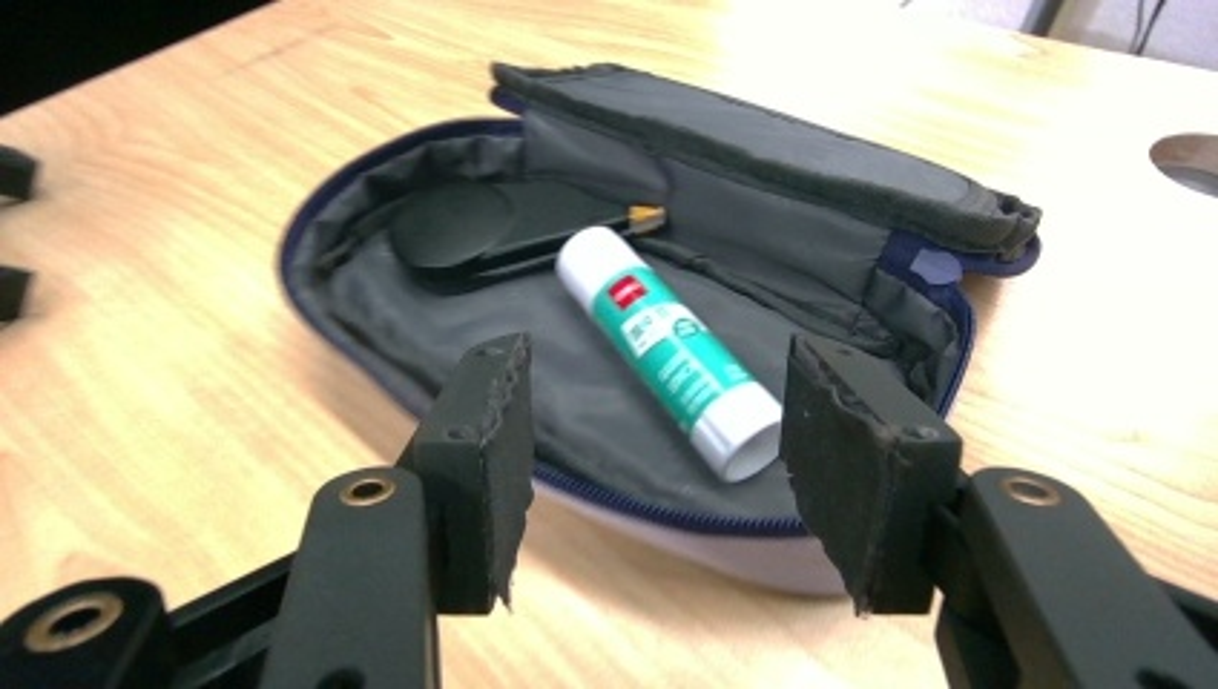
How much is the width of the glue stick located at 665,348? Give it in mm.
Approximately 25 millimeters.
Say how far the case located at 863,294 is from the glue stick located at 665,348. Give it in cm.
7.2 centimeters or so.
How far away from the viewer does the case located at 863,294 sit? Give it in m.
The depth is 0.202 meters.
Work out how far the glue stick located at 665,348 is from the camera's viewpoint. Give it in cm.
18.1 centimeters.
